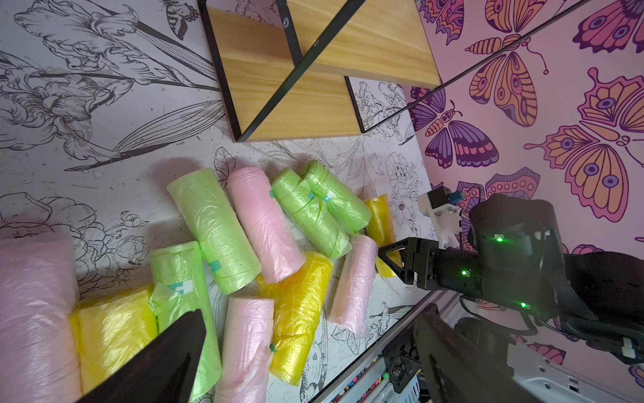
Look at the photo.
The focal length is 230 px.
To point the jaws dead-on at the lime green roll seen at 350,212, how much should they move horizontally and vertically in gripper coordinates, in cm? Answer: Right: 6.2 centimetres, then down: 9.6 centimetres.
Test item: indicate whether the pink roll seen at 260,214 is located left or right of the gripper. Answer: Left.
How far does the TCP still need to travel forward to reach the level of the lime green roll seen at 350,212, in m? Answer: 0.254 metres.
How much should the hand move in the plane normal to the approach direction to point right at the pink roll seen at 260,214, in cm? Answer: Left: 6.3 centimetres, then down: 5.4 centimetres.
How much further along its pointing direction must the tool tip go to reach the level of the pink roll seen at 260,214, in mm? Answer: 175 millimetres.
